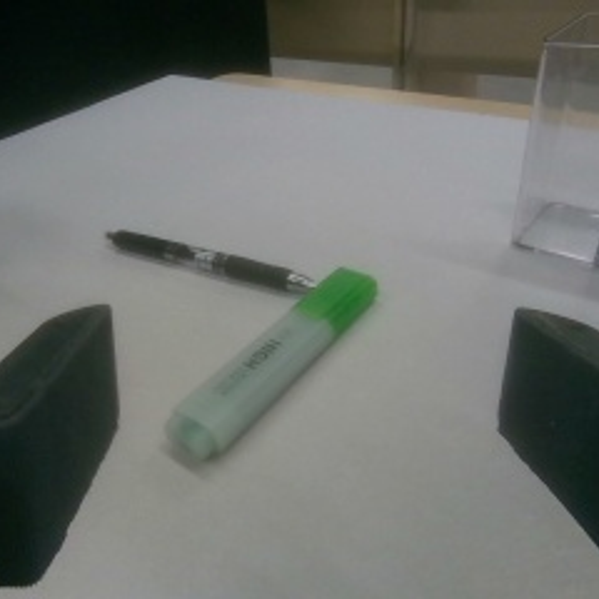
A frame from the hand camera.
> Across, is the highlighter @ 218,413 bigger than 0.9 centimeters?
yes
